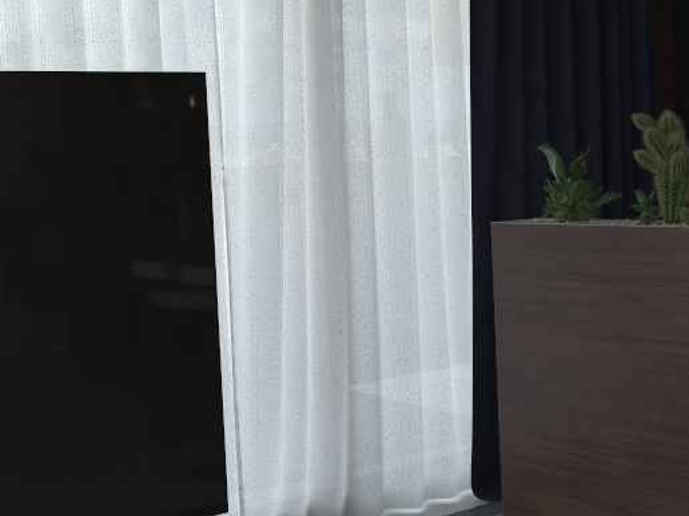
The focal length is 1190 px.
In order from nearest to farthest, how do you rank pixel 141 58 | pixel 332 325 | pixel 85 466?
pixel 85 466, pixel 141 58, pixel 332 325

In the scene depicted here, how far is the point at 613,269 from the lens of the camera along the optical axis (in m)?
2.73

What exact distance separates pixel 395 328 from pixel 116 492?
209 centimetres

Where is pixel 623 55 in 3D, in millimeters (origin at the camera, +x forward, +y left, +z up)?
(4313, -1016, 736)

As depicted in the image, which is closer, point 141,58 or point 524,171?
point 141,58

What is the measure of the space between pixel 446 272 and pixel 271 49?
3.30 ft

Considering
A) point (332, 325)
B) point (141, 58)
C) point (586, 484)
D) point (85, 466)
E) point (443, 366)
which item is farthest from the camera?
point (443, 366)

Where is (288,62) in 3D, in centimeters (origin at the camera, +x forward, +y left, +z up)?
(354, 17, 59)

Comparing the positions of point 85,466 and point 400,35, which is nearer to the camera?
point 85,466

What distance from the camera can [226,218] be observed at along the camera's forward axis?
341 cm

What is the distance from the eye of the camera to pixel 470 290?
12.9ft

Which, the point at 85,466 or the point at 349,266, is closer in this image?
the point at 85,466

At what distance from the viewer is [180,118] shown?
183cm

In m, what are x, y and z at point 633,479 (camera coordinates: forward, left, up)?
(2.74, -0.66, -0.50)

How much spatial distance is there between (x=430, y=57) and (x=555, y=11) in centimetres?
57

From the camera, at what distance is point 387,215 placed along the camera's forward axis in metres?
3.80

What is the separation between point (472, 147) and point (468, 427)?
3.09 ft

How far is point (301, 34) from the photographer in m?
3.53

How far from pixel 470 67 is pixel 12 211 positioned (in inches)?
96.0

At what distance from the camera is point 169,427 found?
72.5 inches

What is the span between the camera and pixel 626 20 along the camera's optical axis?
169 inches

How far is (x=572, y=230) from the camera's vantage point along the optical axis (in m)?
2.82

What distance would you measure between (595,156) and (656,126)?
1.49 m
